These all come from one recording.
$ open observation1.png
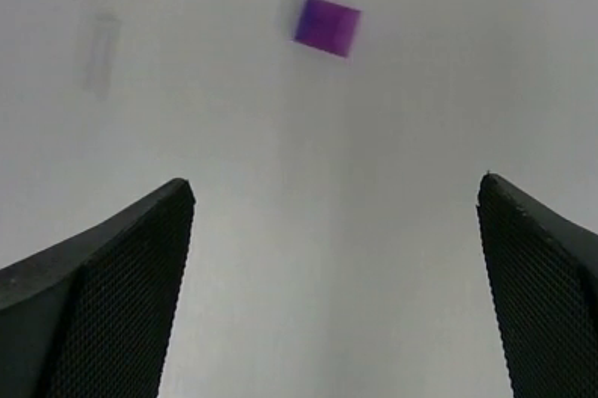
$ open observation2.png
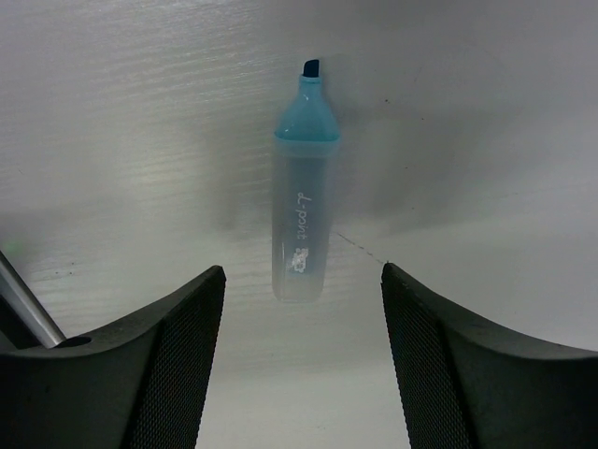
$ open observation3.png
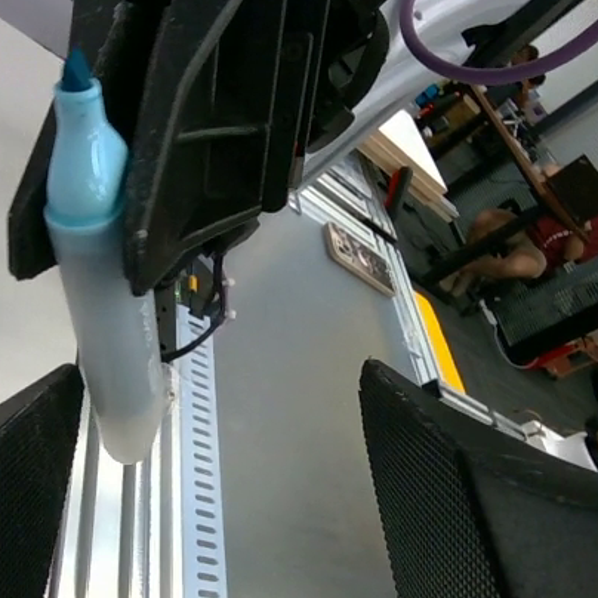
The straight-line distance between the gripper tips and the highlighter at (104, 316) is 4.5 cm.
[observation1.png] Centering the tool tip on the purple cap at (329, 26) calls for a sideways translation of 0.2 cm to the left.
